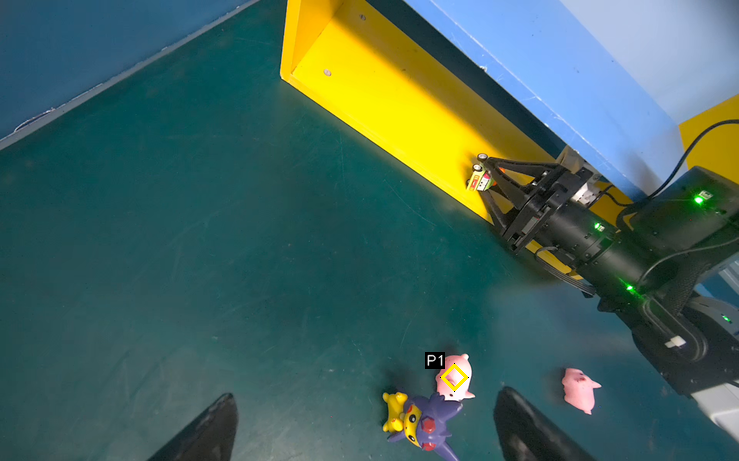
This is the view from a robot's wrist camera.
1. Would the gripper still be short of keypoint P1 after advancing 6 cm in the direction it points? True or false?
true
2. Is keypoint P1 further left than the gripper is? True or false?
false
